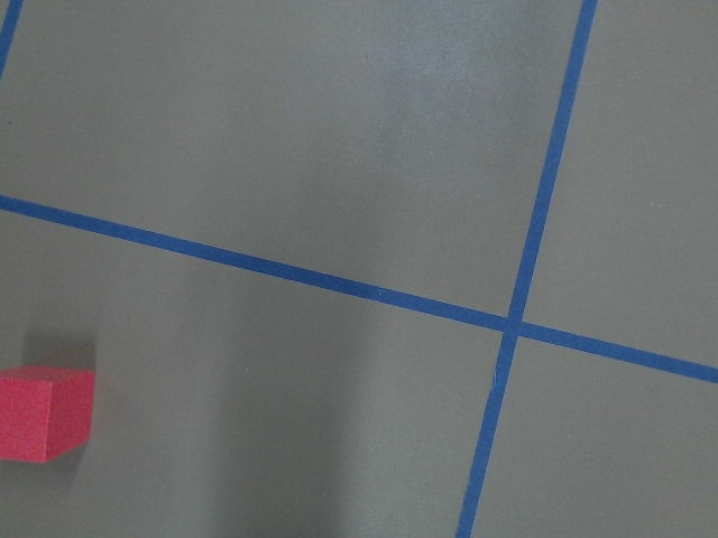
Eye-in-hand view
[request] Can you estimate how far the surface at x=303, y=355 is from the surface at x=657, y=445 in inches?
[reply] 9.7 inches
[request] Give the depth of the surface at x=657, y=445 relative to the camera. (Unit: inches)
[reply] 13.7 inches
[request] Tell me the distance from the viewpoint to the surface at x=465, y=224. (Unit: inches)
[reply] 14.0 inches
